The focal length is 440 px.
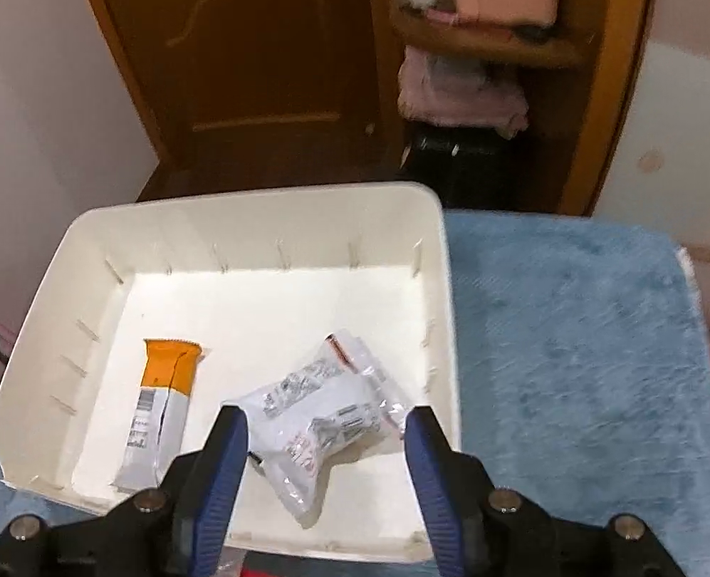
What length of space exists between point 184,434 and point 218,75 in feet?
4.092

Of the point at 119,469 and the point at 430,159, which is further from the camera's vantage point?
the point at 430,159

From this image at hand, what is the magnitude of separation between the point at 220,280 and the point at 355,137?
1.115m

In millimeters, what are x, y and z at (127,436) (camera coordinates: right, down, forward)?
(-178, 116, 295)

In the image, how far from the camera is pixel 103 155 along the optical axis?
116.2cm

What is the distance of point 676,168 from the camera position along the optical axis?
59.0 cm

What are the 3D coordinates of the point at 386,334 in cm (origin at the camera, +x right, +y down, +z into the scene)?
(2.4, 3.5, 33.0)

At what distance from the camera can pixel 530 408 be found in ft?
0.936

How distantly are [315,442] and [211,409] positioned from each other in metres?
0.110

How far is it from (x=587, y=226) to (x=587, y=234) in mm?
11

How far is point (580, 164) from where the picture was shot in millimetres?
615

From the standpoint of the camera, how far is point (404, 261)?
35.3 centimetres

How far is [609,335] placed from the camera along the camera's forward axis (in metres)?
0.310

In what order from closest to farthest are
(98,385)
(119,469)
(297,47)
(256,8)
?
(119,469) → (98,385) → (256,8) → (297,47)

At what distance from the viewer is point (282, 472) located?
0.763 feet

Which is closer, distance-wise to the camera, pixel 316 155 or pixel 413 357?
pixel 413 357

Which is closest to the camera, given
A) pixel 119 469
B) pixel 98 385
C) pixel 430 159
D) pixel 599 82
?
pixel 119 469

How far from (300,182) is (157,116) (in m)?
0.587

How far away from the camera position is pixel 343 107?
1.290 metres

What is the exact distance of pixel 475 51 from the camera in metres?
0.565

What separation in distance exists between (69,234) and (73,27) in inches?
42.95

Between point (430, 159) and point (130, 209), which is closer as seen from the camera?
point (130, 209)

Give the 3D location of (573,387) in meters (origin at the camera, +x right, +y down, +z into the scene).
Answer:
(0.164, 0.072, 0.290)
